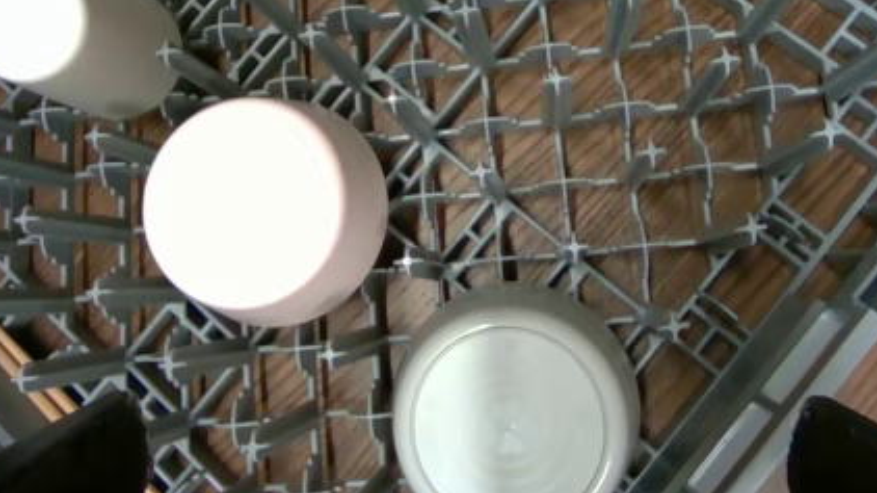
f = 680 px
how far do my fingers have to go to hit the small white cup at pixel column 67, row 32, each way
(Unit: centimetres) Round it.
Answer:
Estimate: 18 centimeters left, 1 centimeter up and 23 centimeters forward.
